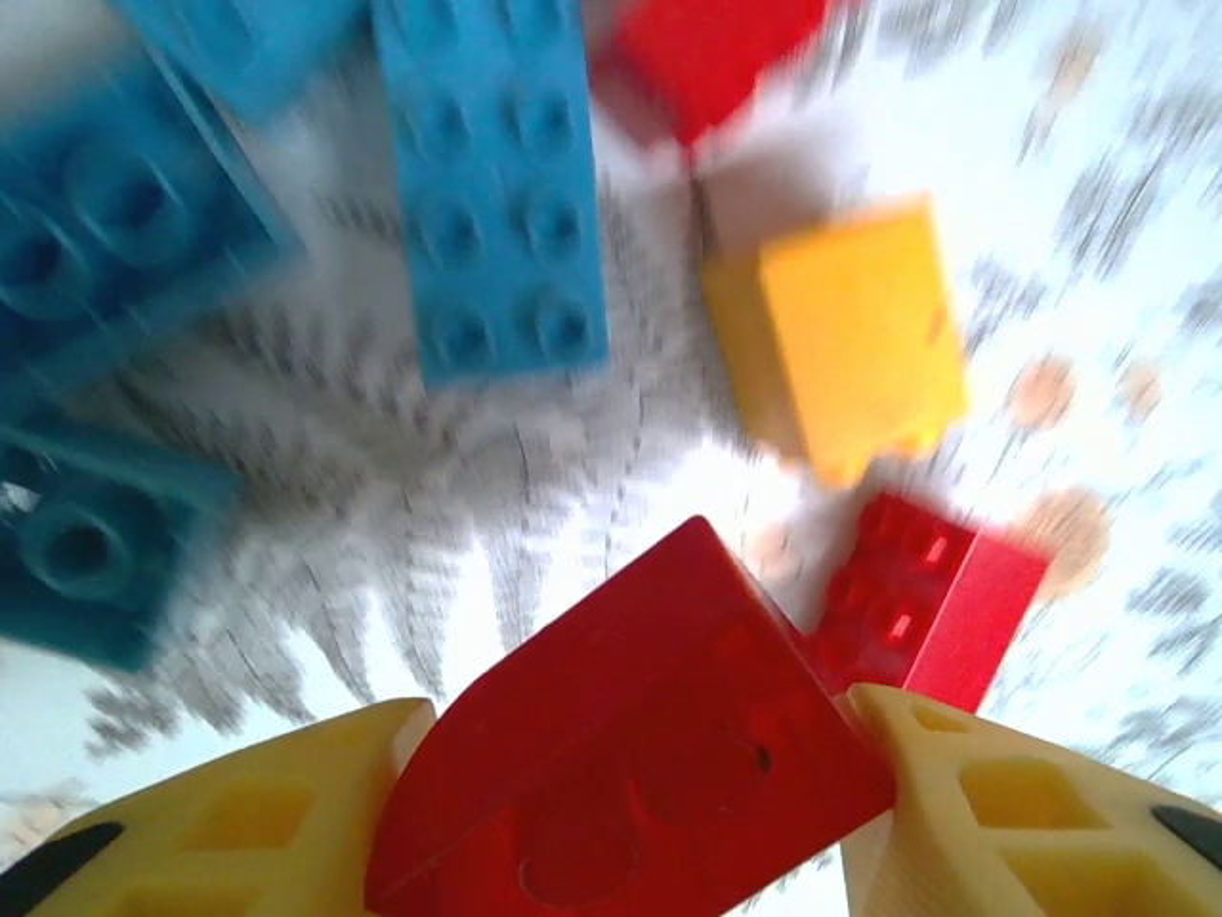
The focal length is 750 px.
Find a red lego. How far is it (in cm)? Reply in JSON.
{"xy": [927, 602], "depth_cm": 13.9}
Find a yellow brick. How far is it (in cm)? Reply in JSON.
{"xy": [837, 335], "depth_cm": 12.1}
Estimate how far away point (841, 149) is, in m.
0.148
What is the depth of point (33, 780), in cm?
13.9
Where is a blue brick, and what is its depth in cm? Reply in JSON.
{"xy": [485, 75], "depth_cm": 11.3}
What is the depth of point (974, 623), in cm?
13.9
